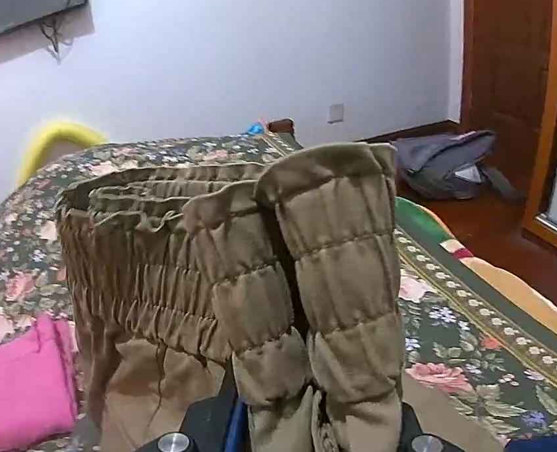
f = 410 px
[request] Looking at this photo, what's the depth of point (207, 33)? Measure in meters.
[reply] 1.50 m
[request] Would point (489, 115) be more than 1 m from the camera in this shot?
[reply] Yes
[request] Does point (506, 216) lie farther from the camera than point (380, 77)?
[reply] No
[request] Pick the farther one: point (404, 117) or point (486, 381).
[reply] Point (404, 117)
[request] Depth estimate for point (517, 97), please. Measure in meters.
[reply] 1.80 m
